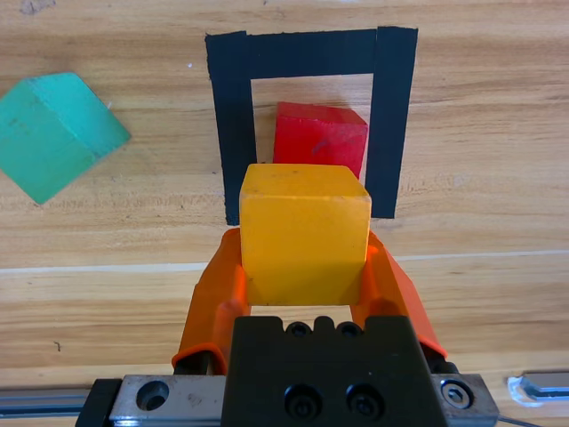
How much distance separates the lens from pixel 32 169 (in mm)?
154

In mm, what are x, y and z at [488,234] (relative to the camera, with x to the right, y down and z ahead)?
(129, 9, 219)

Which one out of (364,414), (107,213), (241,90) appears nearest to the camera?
(364,414)

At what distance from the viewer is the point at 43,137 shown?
0.484 ft

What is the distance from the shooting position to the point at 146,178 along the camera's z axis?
0.655 feet

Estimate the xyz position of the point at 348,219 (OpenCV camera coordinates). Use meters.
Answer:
(0.021, -0.001, 0.114)

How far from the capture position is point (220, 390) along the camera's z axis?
7.7cm

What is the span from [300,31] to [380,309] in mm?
135

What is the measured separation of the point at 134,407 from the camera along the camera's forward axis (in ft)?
0.245

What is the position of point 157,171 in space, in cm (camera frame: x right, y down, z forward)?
(-7.2, -2.8, 19.8)

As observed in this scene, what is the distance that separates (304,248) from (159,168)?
0.118 meters

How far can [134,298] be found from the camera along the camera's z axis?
23.8 centimetres

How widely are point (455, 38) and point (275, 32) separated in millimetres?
88

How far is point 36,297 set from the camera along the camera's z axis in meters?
0.237

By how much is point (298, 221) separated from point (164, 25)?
0.404 ft

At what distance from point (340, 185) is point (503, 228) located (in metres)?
0.153

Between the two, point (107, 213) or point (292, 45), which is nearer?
point (292, 45)

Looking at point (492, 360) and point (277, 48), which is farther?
point (492, 360)

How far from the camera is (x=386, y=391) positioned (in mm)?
66

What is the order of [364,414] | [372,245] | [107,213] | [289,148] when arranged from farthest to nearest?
1. [107,213]
2. [289,148]
3. [372,245]
4. [364,414]

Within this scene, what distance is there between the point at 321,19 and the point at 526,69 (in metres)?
0.108

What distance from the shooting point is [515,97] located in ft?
0.595
